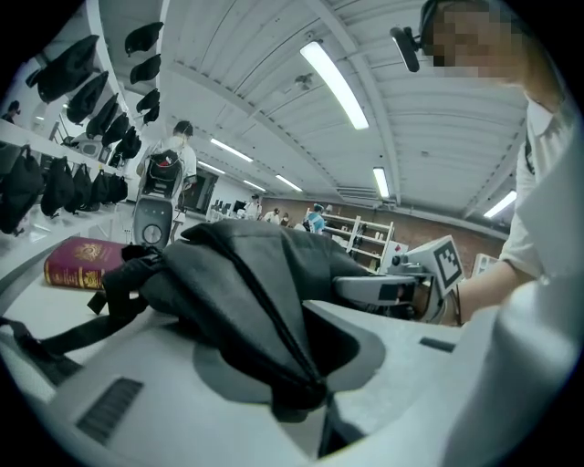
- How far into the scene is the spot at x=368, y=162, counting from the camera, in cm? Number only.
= 259.6
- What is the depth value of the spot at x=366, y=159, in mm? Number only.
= 2516
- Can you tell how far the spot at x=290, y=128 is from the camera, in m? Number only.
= 2.348
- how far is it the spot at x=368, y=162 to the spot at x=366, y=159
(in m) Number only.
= 0.122
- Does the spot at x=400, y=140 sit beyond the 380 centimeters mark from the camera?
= No.
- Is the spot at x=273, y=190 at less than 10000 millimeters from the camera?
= Yes.
